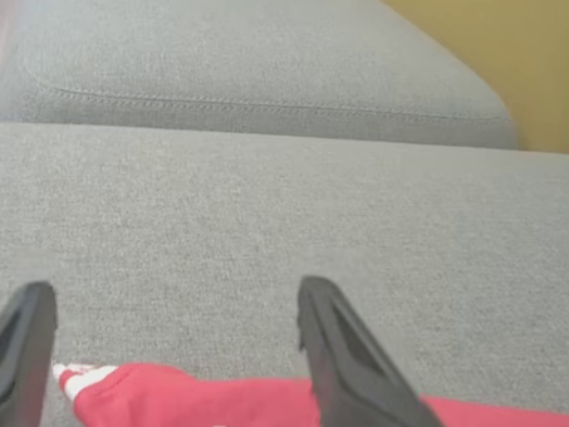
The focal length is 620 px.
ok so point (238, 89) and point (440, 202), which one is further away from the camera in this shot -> point (238, 89)
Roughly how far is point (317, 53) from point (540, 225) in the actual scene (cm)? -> 35.9 centimeters
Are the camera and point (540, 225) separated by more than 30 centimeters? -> yes
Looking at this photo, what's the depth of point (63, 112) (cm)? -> 54.8 centimeters
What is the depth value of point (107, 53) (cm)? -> 59.3 centimeters
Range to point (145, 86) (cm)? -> 57.5 centimeters
